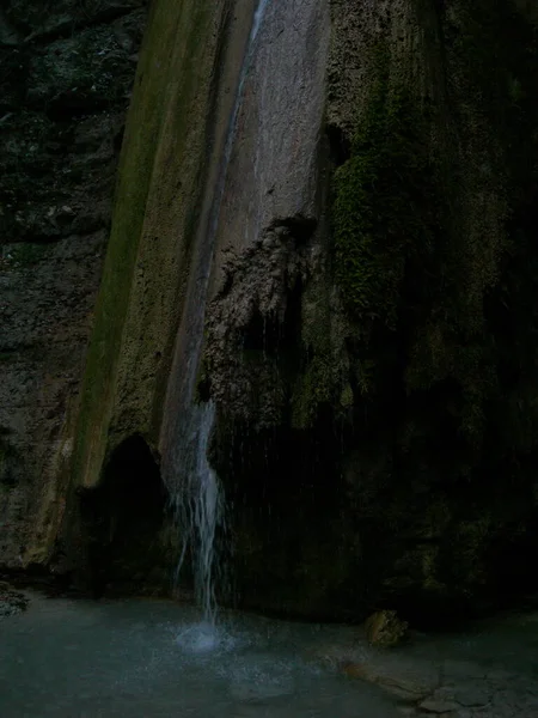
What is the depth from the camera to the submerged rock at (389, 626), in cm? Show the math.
Edges: (365, 629), (407, 629)
Real size across the view ≈ 19.9 cm
Size in the image = 407 - 365 = 42 px
Focal length ≈ 910 px
Distance = focal length · real size / size in the image = 910 · 19.9 / 42 = 431.2 cm
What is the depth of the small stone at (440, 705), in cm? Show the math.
Edges: (417, 705), (458, 709)
Real size across the view ≈ 15.4 cm
Size in the image = √((458 - 417)² + (709 - 705)²) = 41 px
Distance = focal length · real size / size in the image = 910 · 15.4 / 41 = 341.8 cm
